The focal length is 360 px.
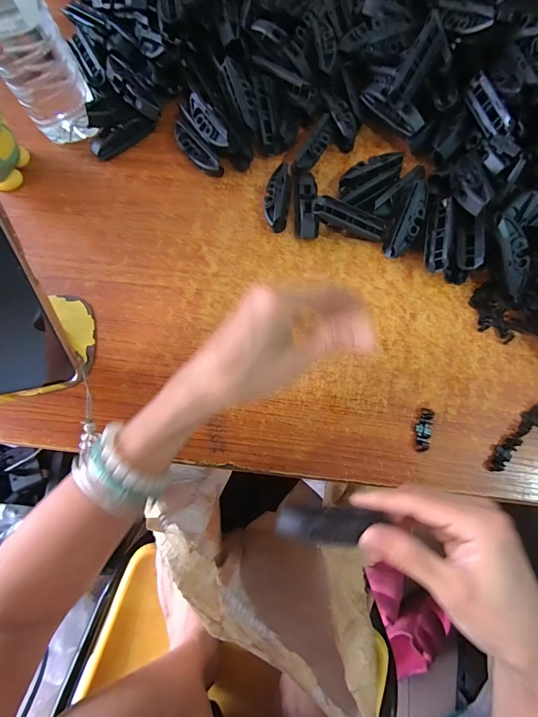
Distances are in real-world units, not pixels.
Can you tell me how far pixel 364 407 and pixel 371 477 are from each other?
57mm

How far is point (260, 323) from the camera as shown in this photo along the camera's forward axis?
21.1 centimetres

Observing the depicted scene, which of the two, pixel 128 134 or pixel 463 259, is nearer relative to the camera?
pixel 463 259

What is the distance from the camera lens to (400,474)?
0.287 meters

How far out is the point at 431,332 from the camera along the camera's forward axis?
319mm

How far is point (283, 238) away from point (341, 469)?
0.221 metres

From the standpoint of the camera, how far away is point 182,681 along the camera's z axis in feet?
0.924

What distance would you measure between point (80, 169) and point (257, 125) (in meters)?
0.191

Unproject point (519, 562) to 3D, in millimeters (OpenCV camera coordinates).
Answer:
(135, 110, 192)

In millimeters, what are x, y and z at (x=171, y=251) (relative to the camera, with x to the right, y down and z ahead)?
(-95, -105, 347)

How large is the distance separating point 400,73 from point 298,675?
0.520 metres

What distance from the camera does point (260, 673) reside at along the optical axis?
42.0 cm

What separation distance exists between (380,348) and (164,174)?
11.20 inches

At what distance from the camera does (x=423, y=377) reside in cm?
30.8

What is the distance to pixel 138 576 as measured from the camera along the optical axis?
0.446 meters

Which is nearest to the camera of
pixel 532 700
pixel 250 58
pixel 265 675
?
pixel 532 700

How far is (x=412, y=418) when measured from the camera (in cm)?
29.9

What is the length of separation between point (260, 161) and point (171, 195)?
99 mm

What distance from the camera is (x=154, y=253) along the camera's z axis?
1.135 feet

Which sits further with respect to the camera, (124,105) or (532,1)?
(124,105)

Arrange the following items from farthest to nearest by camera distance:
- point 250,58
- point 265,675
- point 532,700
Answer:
point 265,675, point 250,58, point 532,700

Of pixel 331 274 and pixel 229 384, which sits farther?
pixel 331 274

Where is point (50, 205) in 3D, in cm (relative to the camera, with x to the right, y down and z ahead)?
(-22.6, -15.8, 36.6)
